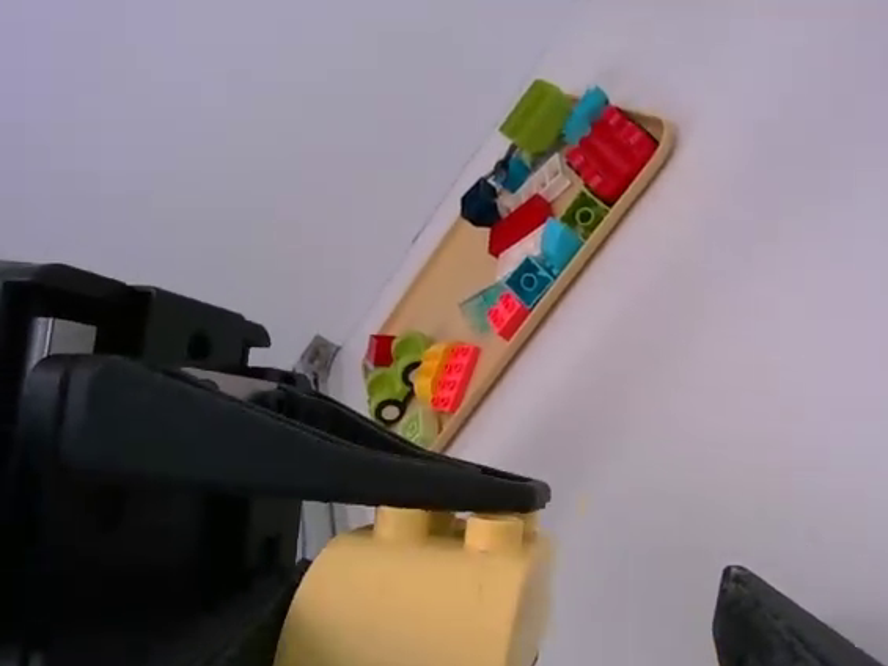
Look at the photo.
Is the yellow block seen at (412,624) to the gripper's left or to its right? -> left
